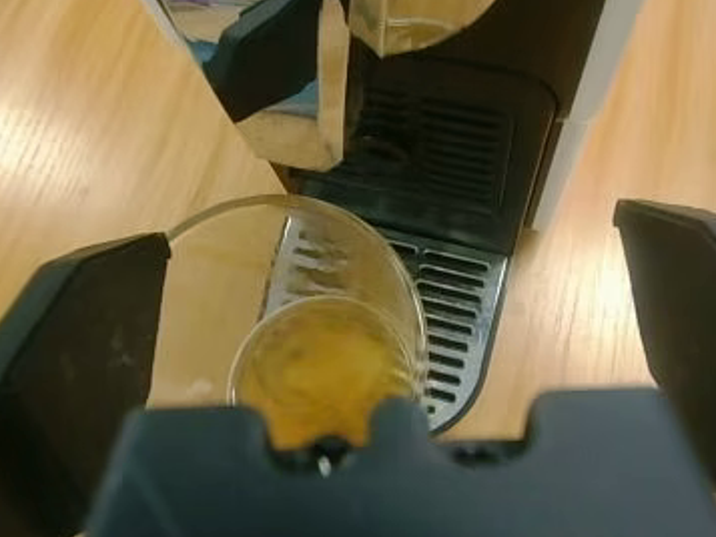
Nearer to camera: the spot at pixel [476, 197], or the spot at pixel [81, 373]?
It looks like the spot at pixel [81, 373] is nearer.
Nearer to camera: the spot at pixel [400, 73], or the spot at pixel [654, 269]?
It looks like the spot at pixel [654, 269] is nearer.
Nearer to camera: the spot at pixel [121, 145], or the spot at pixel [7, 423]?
It looks like the spot at pixel [7, 423] is nearer.
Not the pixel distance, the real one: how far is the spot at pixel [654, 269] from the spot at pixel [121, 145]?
It comes to 0.249 m.
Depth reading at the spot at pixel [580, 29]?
About 0.101 m.
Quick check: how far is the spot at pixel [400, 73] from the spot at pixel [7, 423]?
Somewhere around 0.096 m.
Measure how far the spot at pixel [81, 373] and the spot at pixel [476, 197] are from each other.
Straight line: 0.123 m.
